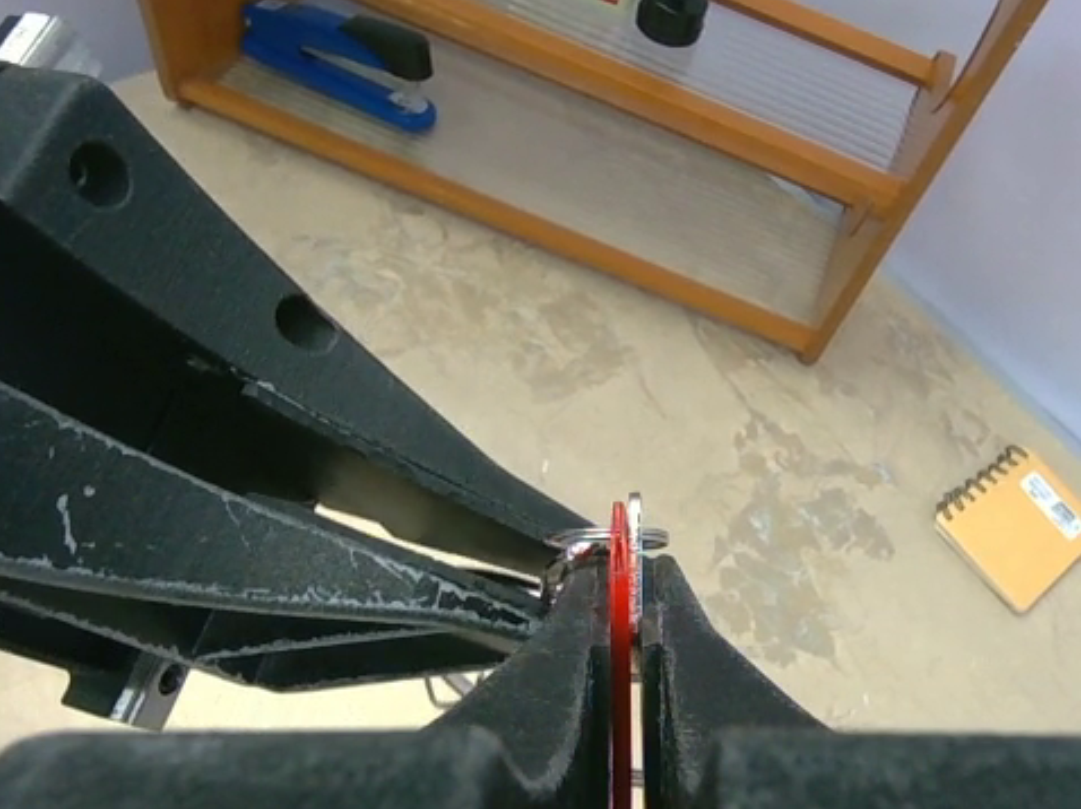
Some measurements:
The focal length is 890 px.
- Estimate the camera's range to the blue stapler. Report lengths in meters. Use a full sentence.
- The blue stapler sits 0.636 m from the camera.
- The blue stapler: how wide? Report lengths in meters. Use a full sentence.
- The width across the blue stapler works out to 0.063 m.
- How much does the blue stapler measure along its longest side? Report lengths in meters. Use a full sentence.
- The overall length of the blue stapler works out to 0.136 m.
